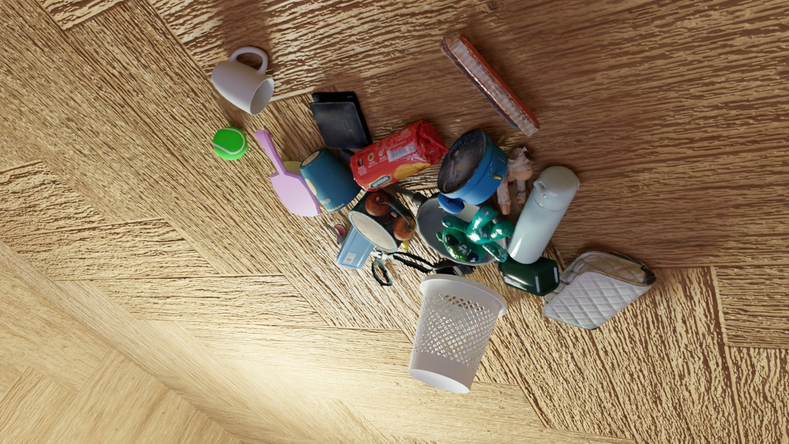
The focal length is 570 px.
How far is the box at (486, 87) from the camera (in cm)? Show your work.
Edges: (446, 36), (534, 133)
Actual span across the view ≈ 18.8 cm
Span in the image = sqrt((534 - 446)^2 + (133 - 36)^2) = 131 px
Depth = focal length * actual span / span in the image = 570 * 18.8 / 131 = 81.8 cm
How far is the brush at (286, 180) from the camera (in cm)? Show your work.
Edges: (255, 131), (310, 216)
Actual span across the view ≈ 20.3 cm
Span in the image = sqrt((310 - 255)^2 + (216 - 131)^2) = 101 px
Depth = focal length * actual span / span in the image = 570 * 20.3 / 101 = 114.6 cm
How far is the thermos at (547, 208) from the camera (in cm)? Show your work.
Edges: (565, 166), (515, 260)
Actual span across the view ≈ 18.1 cm
Span in the image = sqrt((565 - 515)^2 + (260 - 166)^2) = 106 px
Depth = focal length * actual span / span in the image = 570 * 18.1 / 106 = 97.3 cm
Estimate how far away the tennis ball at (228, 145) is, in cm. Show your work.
Edges: (212, 142), (248, 142)
Actual span across the view ≈ 7.0 cm
Span in the image = 248 - 212 = 36 px
Depth = focal length * actual span / span in the image = 570 * 7.0 / 36 = 110.8 cm
